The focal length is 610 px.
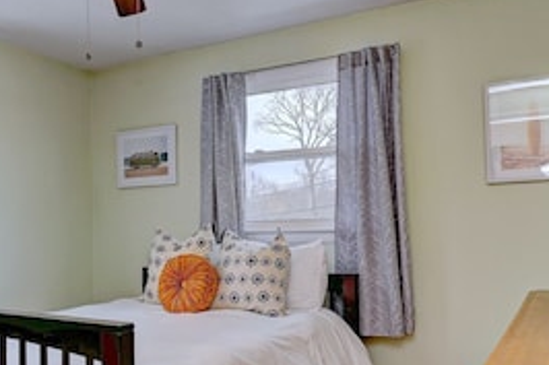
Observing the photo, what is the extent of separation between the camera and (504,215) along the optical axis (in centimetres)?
344

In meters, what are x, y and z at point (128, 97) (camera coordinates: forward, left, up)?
(4.47, 1.09, 0.62)

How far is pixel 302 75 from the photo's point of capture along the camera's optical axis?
12.8 ft

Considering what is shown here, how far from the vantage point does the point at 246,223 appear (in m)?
3.96

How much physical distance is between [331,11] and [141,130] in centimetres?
154

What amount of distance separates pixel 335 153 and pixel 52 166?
76.8 inches

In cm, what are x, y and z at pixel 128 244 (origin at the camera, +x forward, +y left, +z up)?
(438, 108, -46)

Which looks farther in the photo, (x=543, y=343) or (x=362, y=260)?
(x=362, y=260)

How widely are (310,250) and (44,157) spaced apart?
6.44ft

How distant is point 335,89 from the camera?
383 cm

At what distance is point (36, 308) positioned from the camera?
3.95 metres

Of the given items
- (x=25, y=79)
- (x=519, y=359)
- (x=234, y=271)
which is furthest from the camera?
(x=25, y=79)

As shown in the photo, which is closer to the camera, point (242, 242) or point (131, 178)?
point (242, 242)

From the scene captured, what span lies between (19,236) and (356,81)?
7.59ft

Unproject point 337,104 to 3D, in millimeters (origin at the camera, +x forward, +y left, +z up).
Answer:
(3727, -332, 443)

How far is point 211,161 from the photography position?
397cm

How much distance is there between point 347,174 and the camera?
365 centimetres

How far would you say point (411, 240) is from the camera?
361cm

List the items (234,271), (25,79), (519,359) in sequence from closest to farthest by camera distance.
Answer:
(519,359) < (234,271) < (25,79)

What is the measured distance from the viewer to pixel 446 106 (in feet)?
11.8

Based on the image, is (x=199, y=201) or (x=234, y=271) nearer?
(x=234, y=271)

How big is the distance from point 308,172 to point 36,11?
184 centimetres

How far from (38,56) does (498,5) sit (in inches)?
111
